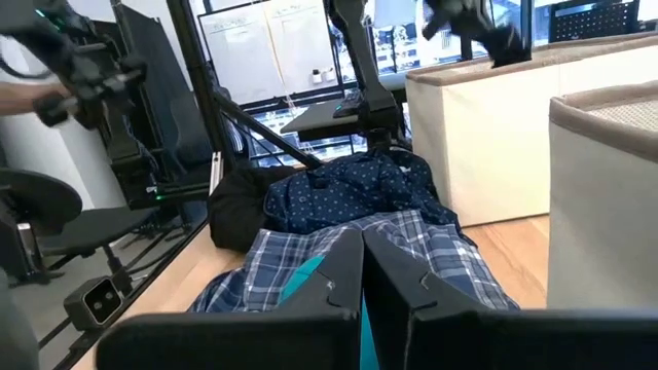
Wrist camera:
(1) The gripper tips — how far from the blue-white plaid shirt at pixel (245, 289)? Reply in plain English.
Solution: Right now, the blue-white plaid shirt is 28.6 centimeters from the gripper tips.
